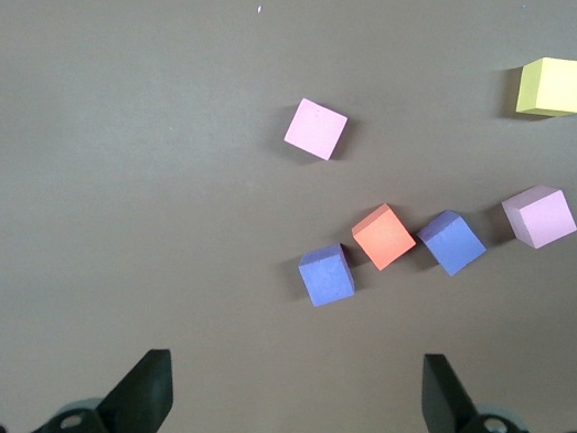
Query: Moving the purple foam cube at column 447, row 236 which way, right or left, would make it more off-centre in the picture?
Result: right
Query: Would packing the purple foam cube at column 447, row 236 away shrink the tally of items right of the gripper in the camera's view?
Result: yes
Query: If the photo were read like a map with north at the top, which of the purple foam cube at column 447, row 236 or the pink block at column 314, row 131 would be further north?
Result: the pink block
